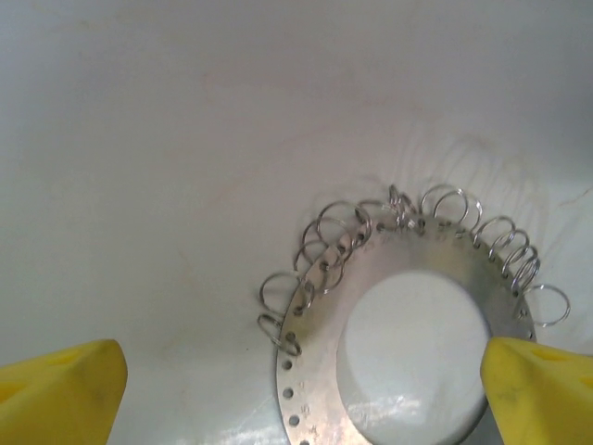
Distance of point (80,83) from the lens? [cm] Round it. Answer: 15cm.
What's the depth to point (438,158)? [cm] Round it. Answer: 19cm.
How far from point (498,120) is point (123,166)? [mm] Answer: 197mm.
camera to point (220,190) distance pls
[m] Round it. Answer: 0.16m.
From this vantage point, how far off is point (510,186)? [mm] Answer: 201mm.
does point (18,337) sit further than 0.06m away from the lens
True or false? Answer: True.
